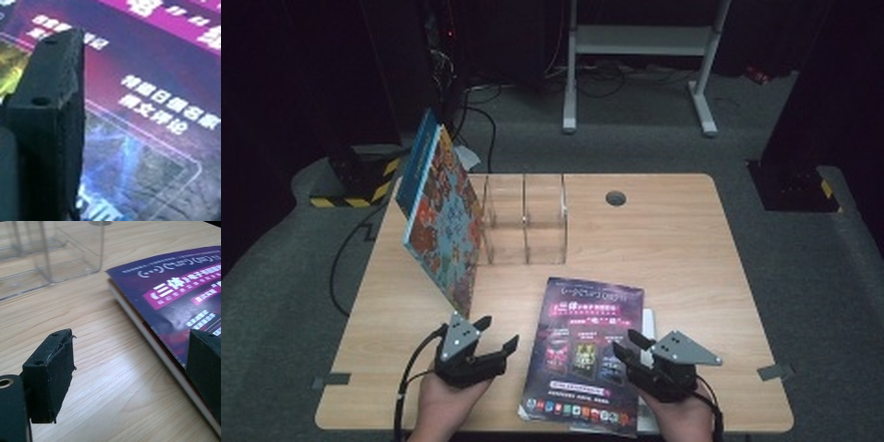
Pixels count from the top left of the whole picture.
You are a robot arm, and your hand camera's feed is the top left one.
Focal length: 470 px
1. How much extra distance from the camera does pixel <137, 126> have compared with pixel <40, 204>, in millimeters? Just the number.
54
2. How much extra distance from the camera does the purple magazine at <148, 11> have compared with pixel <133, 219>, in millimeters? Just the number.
47
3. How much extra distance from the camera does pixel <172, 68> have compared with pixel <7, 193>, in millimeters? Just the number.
85
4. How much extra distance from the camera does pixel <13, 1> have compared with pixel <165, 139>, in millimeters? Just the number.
50
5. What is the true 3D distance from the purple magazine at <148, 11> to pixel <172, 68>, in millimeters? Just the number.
29
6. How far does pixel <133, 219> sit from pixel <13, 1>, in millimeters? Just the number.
104
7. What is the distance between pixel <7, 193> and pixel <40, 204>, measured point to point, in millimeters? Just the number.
19
